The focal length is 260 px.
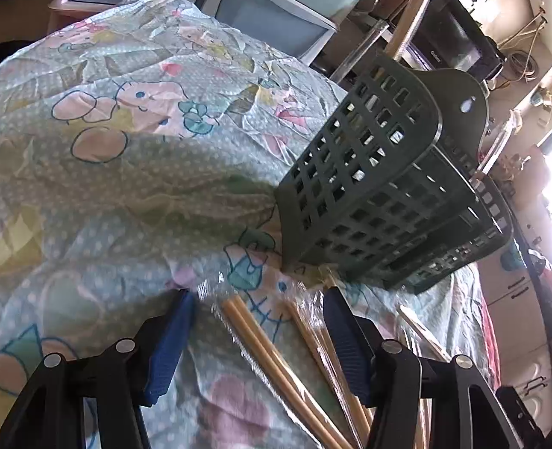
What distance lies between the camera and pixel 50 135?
0.344 ft

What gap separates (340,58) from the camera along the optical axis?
94.5cm

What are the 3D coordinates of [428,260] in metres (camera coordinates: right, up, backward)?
(0.116, -0.026, -0.175)

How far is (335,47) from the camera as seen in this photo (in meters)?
0.918

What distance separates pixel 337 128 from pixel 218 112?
11.1cm

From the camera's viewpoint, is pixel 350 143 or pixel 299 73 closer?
pixel 350 143

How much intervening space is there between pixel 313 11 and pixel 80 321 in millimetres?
707

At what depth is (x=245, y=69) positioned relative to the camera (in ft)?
0.974

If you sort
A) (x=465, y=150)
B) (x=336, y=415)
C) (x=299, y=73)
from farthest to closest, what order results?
1. (x=299, y=73)
2. (x=465, y=150)
3. (x=336, y=415)

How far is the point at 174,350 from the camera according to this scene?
83 mm

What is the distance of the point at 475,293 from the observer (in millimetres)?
349

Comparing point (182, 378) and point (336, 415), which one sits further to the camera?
point (336, 415)

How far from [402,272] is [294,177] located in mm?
111

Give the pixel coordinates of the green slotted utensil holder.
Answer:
(390,191)

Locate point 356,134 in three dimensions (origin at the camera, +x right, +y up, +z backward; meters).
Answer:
(0.042, 0.047, -0.127)

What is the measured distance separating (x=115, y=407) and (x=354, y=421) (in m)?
0.126

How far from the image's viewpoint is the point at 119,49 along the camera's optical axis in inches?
7.37

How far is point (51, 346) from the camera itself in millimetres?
64
